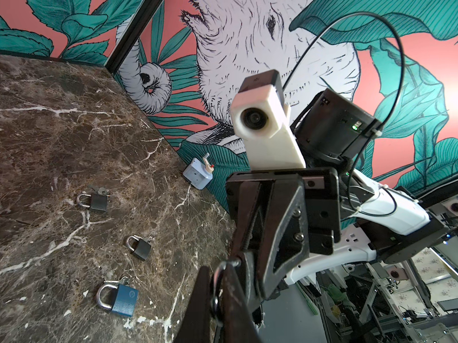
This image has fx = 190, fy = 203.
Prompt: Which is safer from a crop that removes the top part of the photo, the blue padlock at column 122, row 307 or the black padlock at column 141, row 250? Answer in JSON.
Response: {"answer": "the blue padlock"}

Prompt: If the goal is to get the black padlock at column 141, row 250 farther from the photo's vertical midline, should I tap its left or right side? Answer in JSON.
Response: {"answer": "right"}

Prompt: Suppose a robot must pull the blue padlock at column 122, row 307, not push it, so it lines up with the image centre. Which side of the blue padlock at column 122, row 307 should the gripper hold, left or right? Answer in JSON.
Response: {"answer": "right"}

